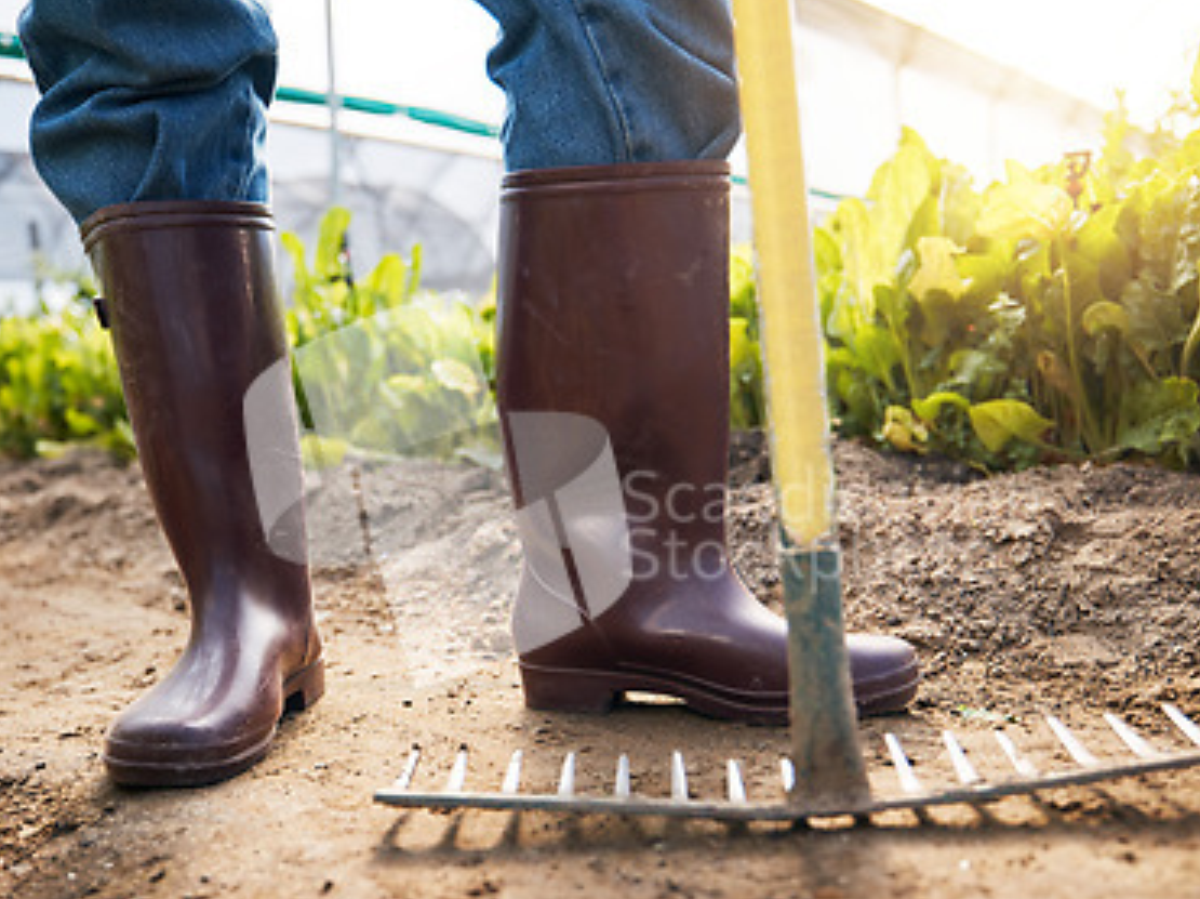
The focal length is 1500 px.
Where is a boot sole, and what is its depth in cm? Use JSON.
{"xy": [692, 692], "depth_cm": 102.7}
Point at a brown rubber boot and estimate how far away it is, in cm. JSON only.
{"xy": [212, 481], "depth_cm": 105.3}
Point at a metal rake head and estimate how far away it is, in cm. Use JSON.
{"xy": [864, 800], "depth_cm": 78.2}
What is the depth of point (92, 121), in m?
0.999
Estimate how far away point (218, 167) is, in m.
1.039
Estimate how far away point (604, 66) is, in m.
0.980
